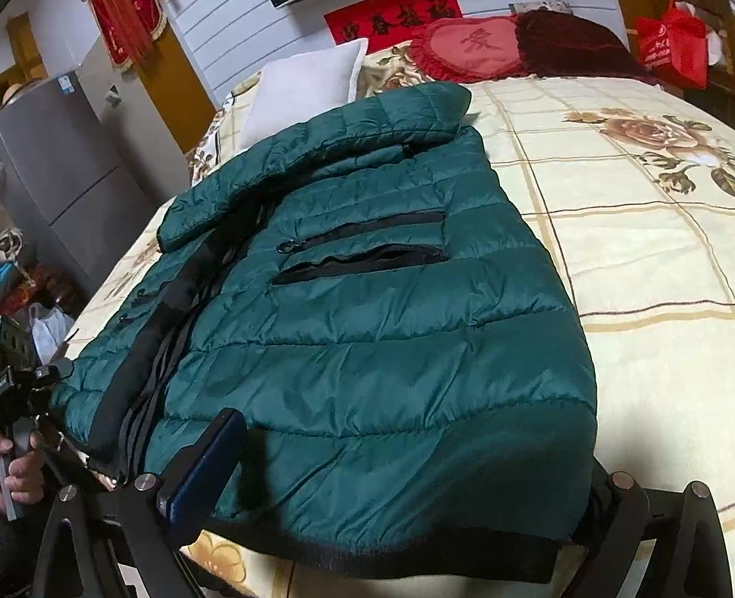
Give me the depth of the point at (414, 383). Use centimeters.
10.3 cm.
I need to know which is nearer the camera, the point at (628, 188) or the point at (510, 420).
The point at (510, 420).
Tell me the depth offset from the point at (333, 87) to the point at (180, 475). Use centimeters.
-72.4 cm.
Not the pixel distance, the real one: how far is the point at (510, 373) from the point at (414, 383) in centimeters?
3.1 cm.
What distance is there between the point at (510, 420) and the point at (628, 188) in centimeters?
21.4 cm.
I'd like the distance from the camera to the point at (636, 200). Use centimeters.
16.1 cm.
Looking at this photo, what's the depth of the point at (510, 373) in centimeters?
8.9 cm.
